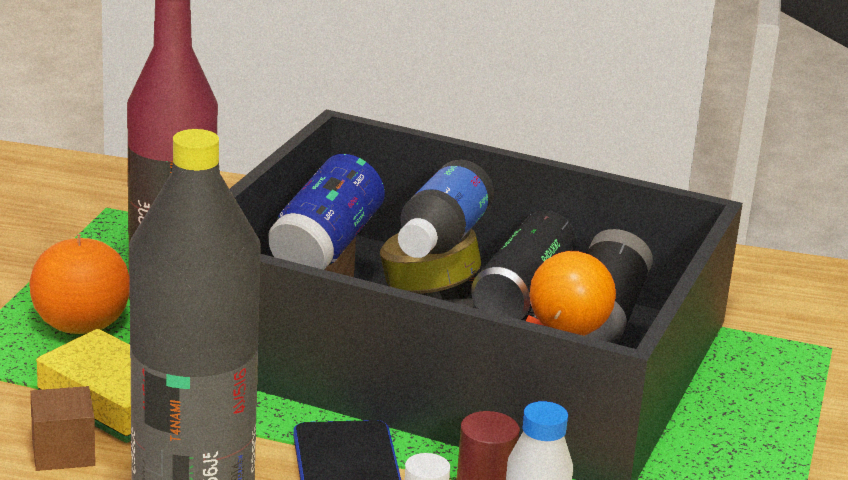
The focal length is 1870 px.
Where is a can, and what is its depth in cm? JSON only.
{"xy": [521, 263], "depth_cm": 157.7}
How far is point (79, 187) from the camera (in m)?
1.846
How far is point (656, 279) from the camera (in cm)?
167.6
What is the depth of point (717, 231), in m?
1.573
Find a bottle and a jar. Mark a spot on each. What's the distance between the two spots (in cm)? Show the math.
Bottle: pixel (194, 325), depth ~ 123.6 cm
Jar: pixel (327, 212), depth ~ 157.1 cm
Offset across the image ~ 10.7 cm
Depth offset = 157.1 - 123.6 = 33.5 cm
Straight-line distance = sqrt(offset across the image**2 + depth offset**2) = sqrt(10.7**2 + 33.5**2) = 35.2 cm
